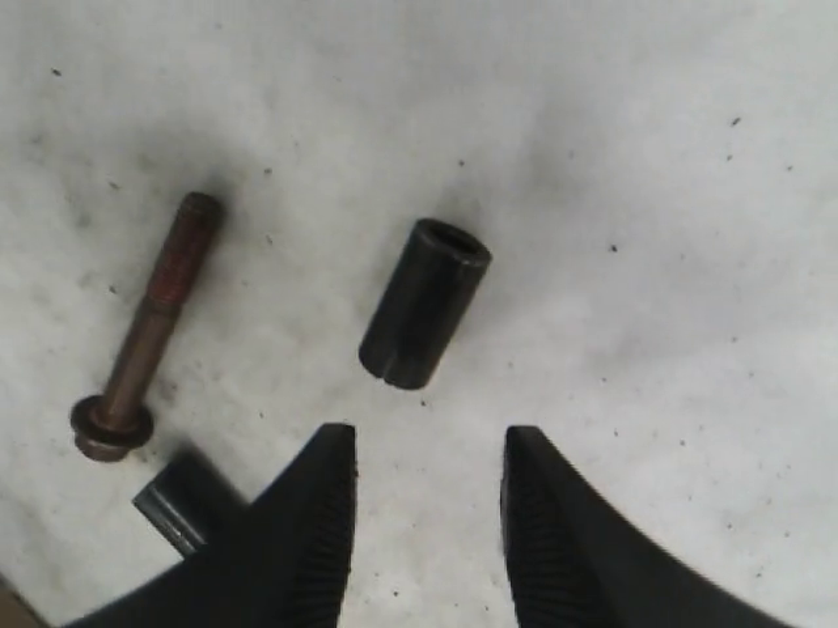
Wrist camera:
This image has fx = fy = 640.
**Give an estimate of the overall length of the black sleeve at (x=426, y=304).**
Approx. 3.7 cm.

**Does a 3 cm opening suffice to grasp the black sleeve at (x=426, y=304) across its width?**
Yes.

**Which sits further from the lens, the loose rusty bolt at (x=144, y=326) or the black sleeve at (x=426, y=304)?**
The loose rusty bolt.

**The loose rusty bolt at (x=144, y=326) from the black sleeve at (x=426, y=304), distance?**
Approx. 7.4 cm.

